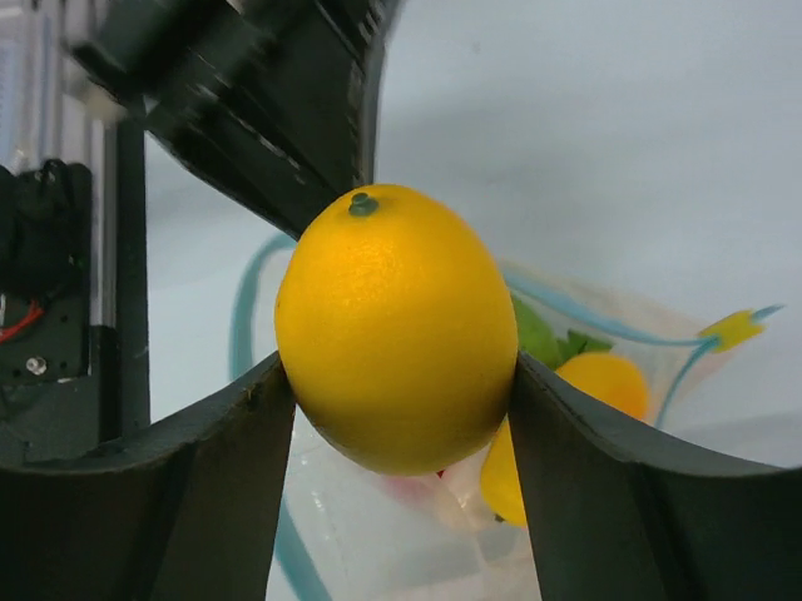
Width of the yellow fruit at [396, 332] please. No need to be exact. 6cm
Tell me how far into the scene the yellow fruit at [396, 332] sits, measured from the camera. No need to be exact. 11cm
